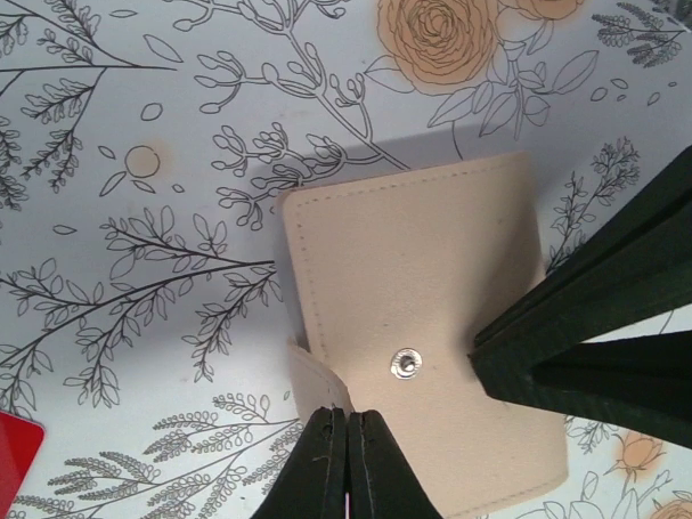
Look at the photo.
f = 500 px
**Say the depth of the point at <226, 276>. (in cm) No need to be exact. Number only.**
14

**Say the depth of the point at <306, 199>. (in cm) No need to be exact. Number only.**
13

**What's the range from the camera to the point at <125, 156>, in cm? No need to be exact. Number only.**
13

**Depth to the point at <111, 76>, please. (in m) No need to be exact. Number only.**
0.13

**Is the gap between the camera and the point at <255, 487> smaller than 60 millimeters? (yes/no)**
no

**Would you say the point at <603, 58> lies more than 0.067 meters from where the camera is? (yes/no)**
yes

